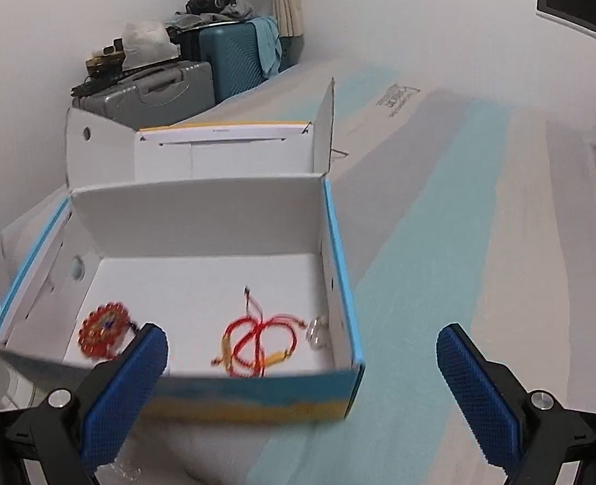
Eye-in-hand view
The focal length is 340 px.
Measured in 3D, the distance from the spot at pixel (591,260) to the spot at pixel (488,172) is thirty-two centimetres.
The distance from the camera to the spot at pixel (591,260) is forty-three centimetres.
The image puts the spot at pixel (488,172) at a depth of sixty-seven centimetres.
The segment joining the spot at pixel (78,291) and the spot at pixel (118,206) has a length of thirteen centimetres.
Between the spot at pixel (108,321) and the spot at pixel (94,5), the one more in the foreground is the spot at pixel (108,321).
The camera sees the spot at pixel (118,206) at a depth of thirty-eight centimetres.
